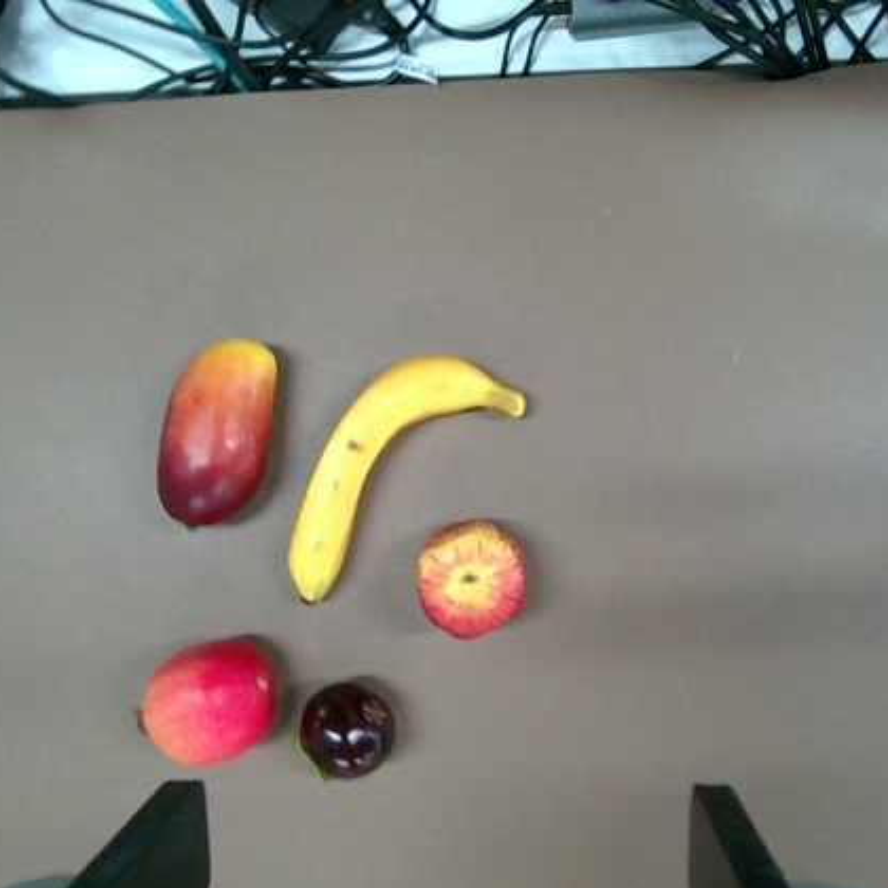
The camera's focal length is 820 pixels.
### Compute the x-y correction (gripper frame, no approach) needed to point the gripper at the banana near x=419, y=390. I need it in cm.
left: 4.0, up: 11.0

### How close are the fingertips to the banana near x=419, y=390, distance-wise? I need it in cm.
37.8

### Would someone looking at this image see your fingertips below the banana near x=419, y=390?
yes

